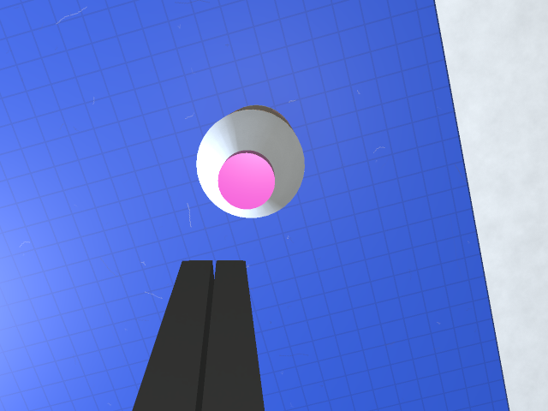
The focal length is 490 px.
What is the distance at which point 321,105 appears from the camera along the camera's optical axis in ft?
1.419

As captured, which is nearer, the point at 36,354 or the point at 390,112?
the point at 390,112

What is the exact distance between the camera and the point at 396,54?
1.388ft

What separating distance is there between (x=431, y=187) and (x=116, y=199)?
0.288m

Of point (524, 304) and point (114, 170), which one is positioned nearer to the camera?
point (114, 170)

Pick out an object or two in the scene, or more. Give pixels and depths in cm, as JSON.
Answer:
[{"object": "bottle", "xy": [251, 168], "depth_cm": 25.7}]

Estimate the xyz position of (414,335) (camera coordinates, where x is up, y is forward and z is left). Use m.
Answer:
(-0.127, 0.483, -0.138)

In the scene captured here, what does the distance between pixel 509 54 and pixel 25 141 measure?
3.413 feet

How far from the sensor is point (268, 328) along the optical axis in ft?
1.575

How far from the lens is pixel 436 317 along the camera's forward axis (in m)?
0.479

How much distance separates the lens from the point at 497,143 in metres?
1.148

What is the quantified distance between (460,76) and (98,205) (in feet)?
3.043

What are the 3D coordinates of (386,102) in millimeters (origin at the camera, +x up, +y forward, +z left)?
(90, 432, -99)

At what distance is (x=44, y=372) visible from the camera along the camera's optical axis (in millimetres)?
490

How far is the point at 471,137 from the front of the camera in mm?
1145

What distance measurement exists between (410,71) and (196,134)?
0.194 meters

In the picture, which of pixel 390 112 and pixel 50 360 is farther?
pixel 50 360

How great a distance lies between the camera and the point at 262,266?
1.528ft
